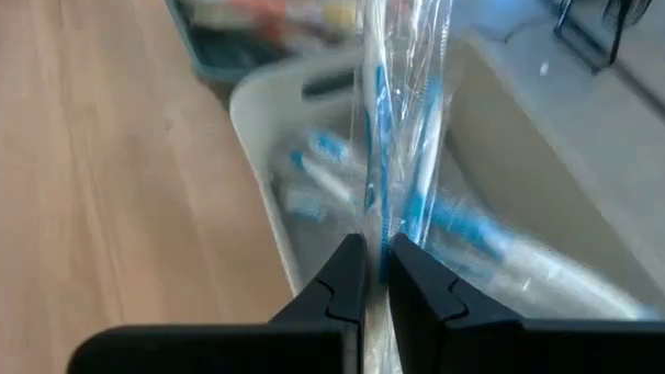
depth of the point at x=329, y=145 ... 0.20 metres
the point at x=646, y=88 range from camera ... 1.36 metres
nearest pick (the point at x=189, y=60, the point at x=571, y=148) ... the point at x=189, y=60
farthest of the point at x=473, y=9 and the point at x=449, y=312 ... the point at x=473, y=9
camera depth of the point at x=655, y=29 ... 1.50 metres
